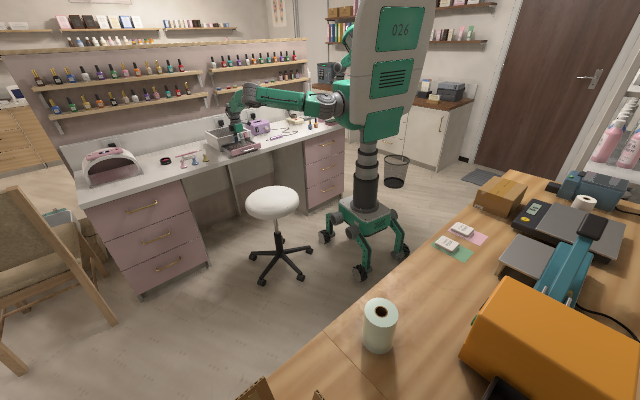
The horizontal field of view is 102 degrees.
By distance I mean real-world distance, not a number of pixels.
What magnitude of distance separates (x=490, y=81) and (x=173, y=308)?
349.4 centimetres

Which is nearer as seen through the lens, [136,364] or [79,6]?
[136,364]

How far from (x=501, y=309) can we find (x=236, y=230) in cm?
205.2

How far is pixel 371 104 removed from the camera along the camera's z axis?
127.9 cm

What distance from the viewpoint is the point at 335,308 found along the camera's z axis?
5.164 ft

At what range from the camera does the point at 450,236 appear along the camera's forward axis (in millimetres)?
890

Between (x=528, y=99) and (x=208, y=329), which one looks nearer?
(x=208, y=329)

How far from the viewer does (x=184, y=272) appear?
180.3 cm

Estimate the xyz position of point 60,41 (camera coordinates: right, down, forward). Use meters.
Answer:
(-3.442, -2.102, 3.472)

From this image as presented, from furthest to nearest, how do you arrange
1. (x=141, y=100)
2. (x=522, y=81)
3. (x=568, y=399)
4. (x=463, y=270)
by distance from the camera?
(x=522, y=81), (x=141, y=100), (x=463, y=270), (x=568, y=399)

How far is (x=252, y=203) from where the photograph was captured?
1555mm

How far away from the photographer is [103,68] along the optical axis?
1474mm

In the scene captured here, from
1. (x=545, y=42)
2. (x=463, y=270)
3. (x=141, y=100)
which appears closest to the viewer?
(x=463, y=270)

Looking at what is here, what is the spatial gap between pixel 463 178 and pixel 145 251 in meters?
2.975

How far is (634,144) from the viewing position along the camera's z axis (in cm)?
111.1

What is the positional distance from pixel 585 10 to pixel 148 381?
3913 millimetres

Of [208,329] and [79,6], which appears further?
[79,6]

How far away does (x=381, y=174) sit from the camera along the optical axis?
3.045 meters

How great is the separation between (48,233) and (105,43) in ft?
12.525

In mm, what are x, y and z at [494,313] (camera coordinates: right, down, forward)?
(316, 206, 475)

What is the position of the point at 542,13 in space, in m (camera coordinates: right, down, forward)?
(1.951, -1.635, 2.296)

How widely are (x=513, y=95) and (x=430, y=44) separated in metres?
1.087

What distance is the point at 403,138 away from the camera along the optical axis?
315.3 cm
